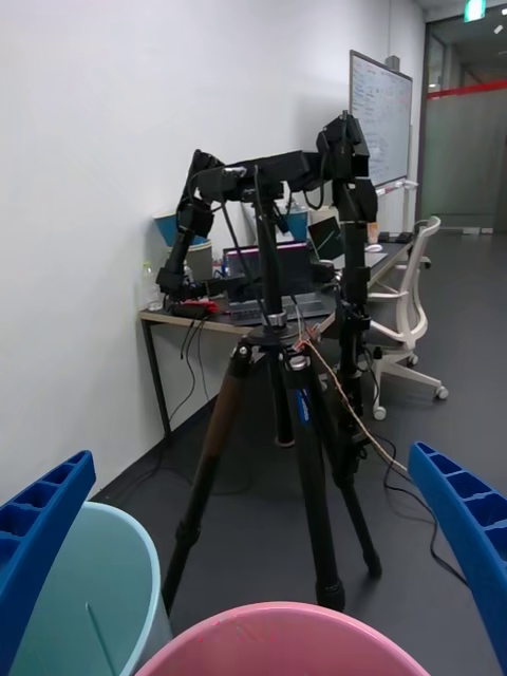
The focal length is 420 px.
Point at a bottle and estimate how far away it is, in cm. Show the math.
Pixel: (152, 299)
Opposite edges: (146, 262), (153, 311)
Span in the image = √((153 − 146)² + (311 − 262)²) = 49 px
True span ≈ 21.1 cm
Depth = focal length × true span / span in the image = 420 × 21.1 / 49 = 180.9 cm
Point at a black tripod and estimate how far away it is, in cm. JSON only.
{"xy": [300, 405], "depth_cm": 69.1}
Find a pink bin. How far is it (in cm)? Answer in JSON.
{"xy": [263, 639], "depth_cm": 21.6}
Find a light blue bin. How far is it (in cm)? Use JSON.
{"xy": [102, 599], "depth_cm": 32.3}
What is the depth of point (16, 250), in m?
1.288
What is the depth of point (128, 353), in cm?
176.0
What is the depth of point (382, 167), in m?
3.465
